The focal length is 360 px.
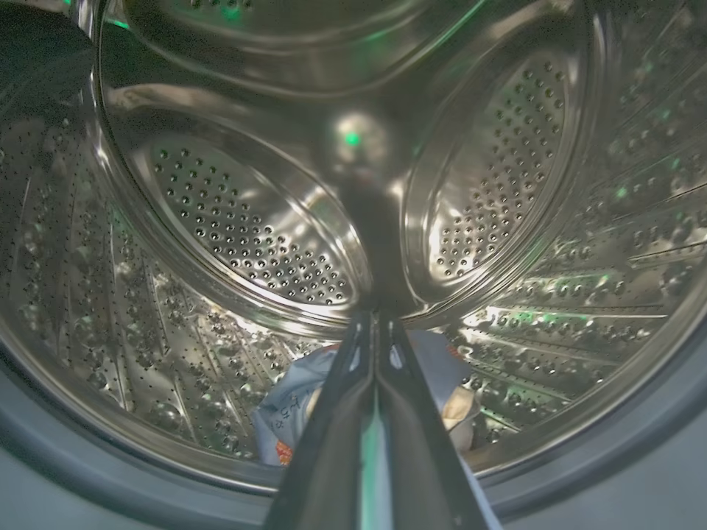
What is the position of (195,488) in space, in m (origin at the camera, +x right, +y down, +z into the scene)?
(-0.087, 0.123, 0.206)

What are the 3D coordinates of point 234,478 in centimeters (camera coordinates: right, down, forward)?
(-7.0, 12.6, 21.9)

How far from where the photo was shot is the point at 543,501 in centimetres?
18.2

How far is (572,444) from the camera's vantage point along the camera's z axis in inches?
7.38

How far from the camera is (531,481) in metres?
0.192

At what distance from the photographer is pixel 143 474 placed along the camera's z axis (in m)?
0.194

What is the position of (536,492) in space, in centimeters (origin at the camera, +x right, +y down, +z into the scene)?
(9.8, 12.3, 18.7)

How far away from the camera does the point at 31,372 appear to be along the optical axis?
0.549 feet

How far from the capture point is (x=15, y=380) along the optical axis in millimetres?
160

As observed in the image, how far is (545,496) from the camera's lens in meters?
0.183

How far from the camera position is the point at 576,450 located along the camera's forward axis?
0.607ft

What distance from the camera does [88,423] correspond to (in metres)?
0.184
